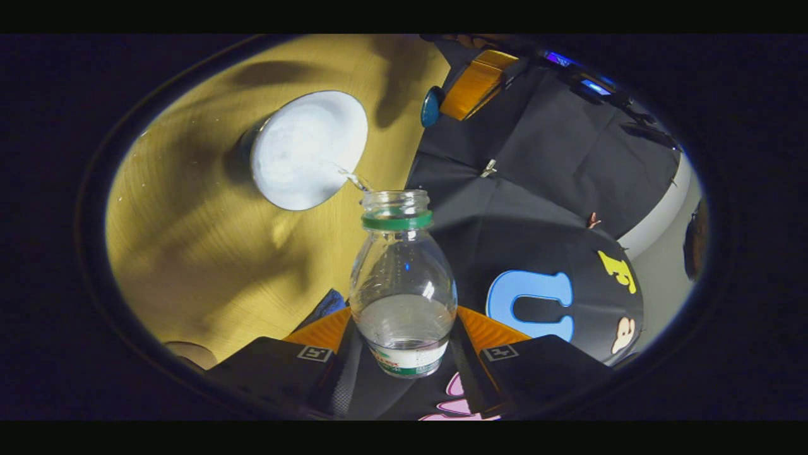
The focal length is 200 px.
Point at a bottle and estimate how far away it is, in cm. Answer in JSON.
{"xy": [402, 296], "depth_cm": 8.9}
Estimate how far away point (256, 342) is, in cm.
6.2
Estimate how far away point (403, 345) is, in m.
0.094
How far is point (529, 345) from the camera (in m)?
0.065
